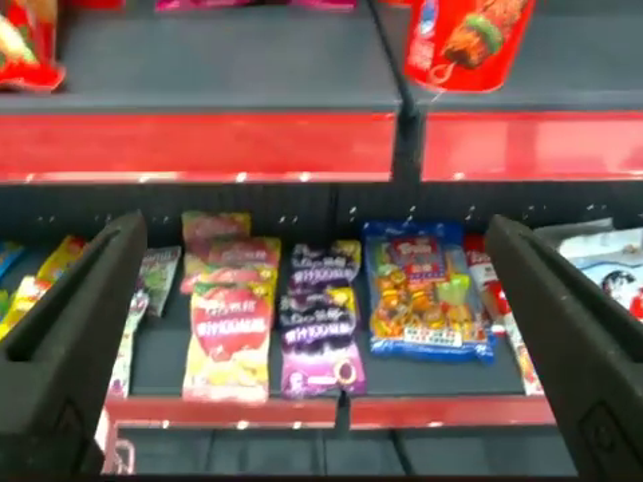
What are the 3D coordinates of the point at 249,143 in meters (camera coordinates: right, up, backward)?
(-0.042, 0.056, -0.251)

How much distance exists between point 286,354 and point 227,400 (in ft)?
0.320

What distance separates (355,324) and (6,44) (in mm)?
506

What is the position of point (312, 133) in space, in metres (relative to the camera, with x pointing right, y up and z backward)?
(-0.006, 0.061, -0.249)

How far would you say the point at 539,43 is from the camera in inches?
12.25

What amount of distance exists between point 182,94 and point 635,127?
25.7 centimetres

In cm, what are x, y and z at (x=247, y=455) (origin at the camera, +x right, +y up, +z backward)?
(-15.6, -44.8, -88.2)

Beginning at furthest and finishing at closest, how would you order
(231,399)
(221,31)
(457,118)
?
(231,399), (221,31), (457,118)

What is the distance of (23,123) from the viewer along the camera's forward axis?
244 millimetres

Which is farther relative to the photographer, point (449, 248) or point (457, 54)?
point (449, 248)

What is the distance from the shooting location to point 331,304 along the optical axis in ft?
2.096

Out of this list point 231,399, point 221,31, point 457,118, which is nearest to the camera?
point 457,118

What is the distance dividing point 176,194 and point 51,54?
41.1 centimetres

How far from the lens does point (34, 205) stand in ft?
2.192

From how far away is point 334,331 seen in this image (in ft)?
1.996

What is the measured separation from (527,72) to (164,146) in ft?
0.731

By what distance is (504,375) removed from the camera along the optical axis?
59.5cm

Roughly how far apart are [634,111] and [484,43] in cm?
9.1

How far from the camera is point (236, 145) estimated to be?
0.251 m

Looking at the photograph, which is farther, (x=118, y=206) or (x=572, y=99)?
(x=118, y=206)

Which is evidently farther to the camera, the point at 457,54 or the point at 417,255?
the point at 417,255

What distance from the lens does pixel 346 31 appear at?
1.116 feet

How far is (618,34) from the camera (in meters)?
0.327
